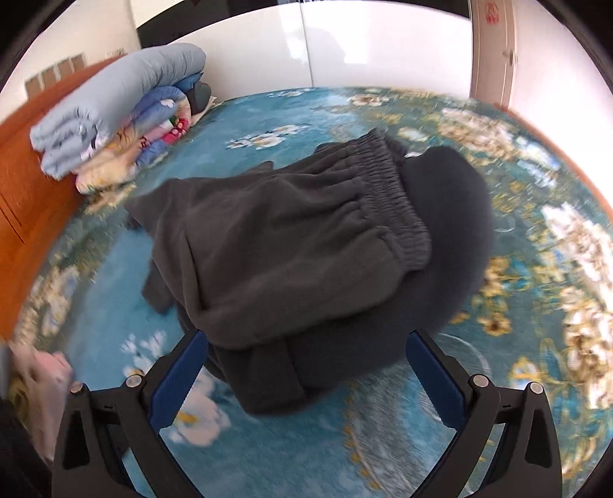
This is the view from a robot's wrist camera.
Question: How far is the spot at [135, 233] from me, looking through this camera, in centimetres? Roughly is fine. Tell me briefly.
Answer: The z-distance from the camera to the spot at [135, 233] is 39 centimetres.

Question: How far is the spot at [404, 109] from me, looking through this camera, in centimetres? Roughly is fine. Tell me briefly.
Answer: The z-distance from the camera to the spot at [404, 109] is 60 centimetres.

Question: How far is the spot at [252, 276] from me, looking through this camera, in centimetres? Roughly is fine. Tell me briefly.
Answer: The z-distance from the camera to the spot at [252, 276] is 20 centimetres.

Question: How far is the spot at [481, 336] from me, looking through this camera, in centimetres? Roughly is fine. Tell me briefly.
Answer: The z-distance from the camera to the spot at [481, 336] is 18 centimetres.

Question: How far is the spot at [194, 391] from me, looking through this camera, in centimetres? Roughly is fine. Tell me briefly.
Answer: The z-distance from the camera to the spot at [194, 391] is 20 centimetres.

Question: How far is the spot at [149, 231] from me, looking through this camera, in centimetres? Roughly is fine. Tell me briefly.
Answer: The z-distance from the camera to the spot at [149, 231] is 37 centimetres.

